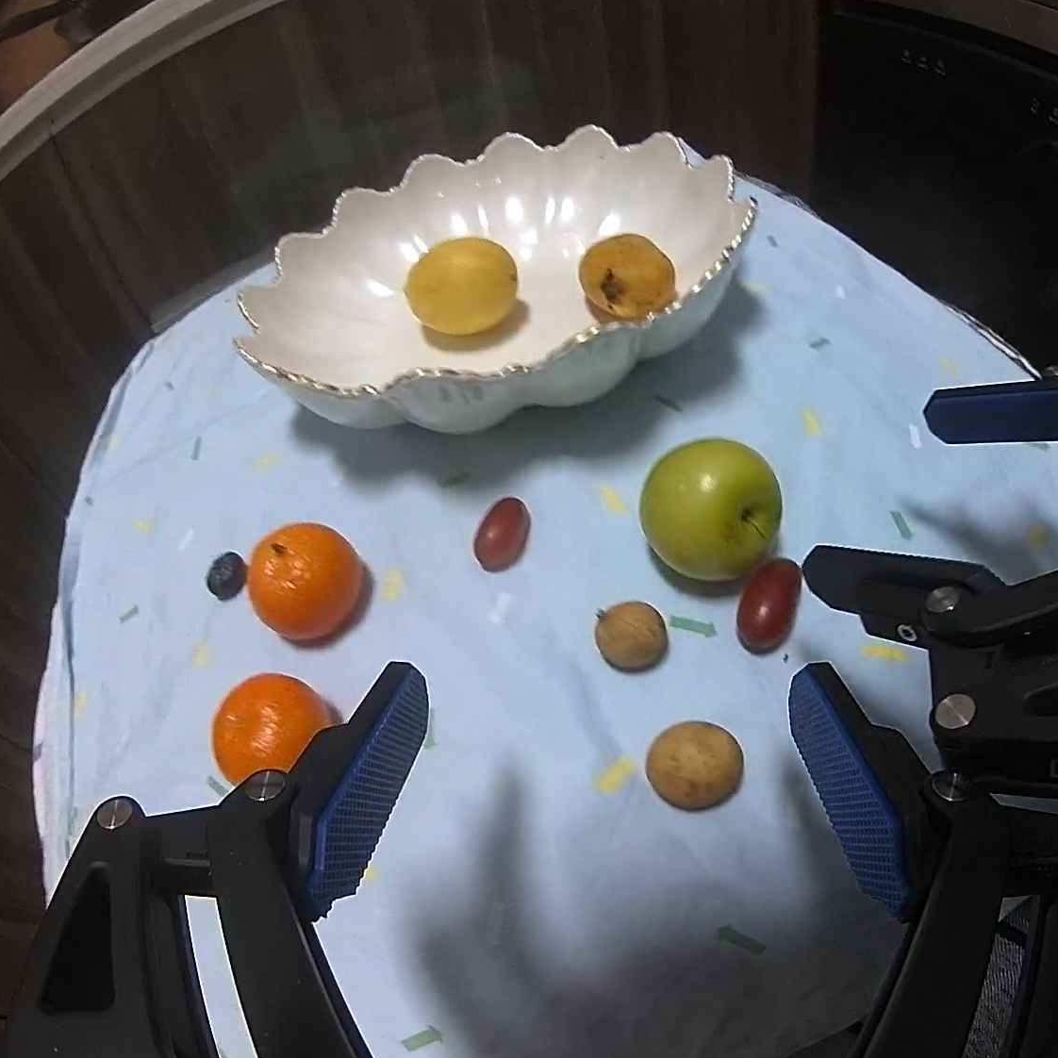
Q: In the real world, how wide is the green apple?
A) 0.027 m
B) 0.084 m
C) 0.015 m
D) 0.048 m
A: D
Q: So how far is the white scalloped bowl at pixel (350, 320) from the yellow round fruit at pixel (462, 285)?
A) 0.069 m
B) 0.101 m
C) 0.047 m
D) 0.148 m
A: B
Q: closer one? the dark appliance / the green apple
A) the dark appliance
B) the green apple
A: B
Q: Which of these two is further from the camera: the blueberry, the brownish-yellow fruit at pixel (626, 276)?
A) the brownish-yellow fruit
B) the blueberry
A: A
